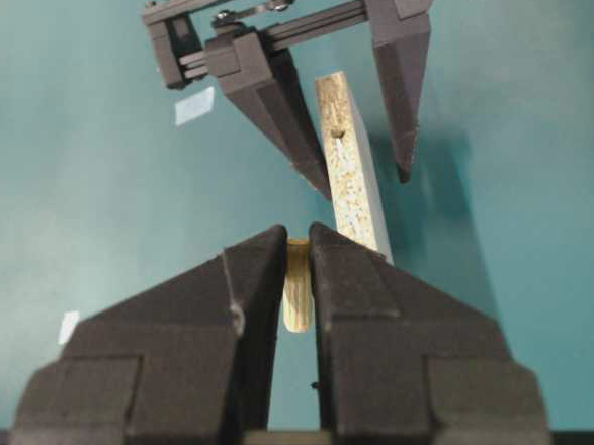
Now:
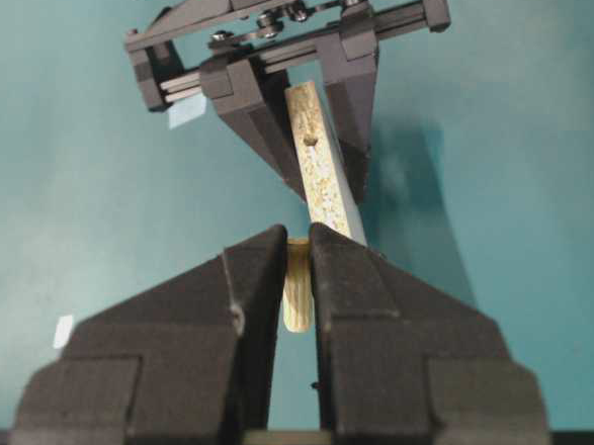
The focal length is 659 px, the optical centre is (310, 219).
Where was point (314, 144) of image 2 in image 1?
[341, 136]
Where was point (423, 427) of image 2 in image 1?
on the gripper
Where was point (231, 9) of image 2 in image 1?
moved
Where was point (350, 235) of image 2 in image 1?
[376, 227]
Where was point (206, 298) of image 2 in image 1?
on the gripper
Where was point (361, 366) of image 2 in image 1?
on the gripper
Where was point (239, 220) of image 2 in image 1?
[261, 213]
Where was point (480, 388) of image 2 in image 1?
on the gripper
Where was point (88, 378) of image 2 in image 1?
on the gripper
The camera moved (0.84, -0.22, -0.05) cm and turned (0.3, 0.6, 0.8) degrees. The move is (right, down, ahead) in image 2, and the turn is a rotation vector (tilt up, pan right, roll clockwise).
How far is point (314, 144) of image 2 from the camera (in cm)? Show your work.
Match in image 1: (341, 136)
Lens distortion: small
With the camera's turn undone = (341, 136) rotated by (-0.3, -0.6, -0.8) degrees = (333, 139)
Disparity in x = 333 − 314 = 19 px
Pixels from centre = 333 − 310 = 23 px
Depth = (focal length × move right − pixels from centre × move ahead) ÷ disparity = (659 × 0.84 − 23 × (-0.05)) ÷ 19 = (553.56 − (-1.15)) ÷ 19 = 554.71 ÷ 19 = 29.2 cm
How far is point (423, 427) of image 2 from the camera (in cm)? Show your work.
Match in image 1: it moves with the camera, so can't triangulate
Depth by eye ≈ 7.8 cm
